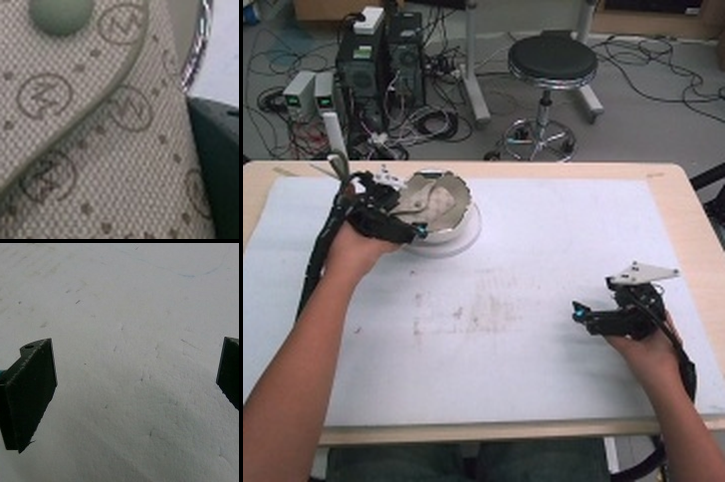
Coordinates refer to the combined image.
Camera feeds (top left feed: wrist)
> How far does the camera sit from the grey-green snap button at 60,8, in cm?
Around 8.4 centimetres.
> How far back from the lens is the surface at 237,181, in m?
Its depth is about 0.089 metres.
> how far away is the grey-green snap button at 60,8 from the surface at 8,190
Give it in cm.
3.1 centimetres or so.
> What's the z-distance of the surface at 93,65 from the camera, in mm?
It's 84 millimetres away.
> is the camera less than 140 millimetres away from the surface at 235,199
yes
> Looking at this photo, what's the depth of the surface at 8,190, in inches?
3.0 inches, roughly.
